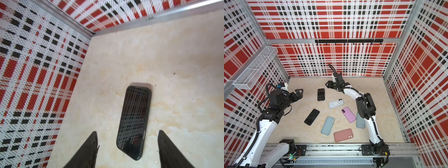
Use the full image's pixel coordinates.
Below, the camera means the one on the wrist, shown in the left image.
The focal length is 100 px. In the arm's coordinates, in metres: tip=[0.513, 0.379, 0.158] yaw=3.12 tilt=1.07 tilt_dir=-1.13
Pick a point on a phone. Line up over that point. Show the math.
Phone: at (133, 121)
Where the gripper would land: (170, 133)
Error right in the image ≈ -0.079 m
Error up in the image ≈ 0.024 m
Image right, in the arm's axes = (cos(yaw), sin(yaw)) = (cos(3.12), sin(3.12)) = (-1.000, 0.022)
Image up, in the arm's axes = (-sin(yaw), cos(yaw)) = (-0.022, -1.000)
Move = error right · image right + error up · image up = -0.079 · (-1.000, 0.022) + 0.024 · (-0.022, -1.000) = (0.078, -0.026) m
New position = tip + move = (0.513, 0.379) + (0.078, -0.026) = (0.591, 0.353) m
Length of the move = √(0.078² + (-0.026)²) = 0.082 m
Lined up to begin with (within 0.02 m)? 0.082 ≥ 0.02, so no
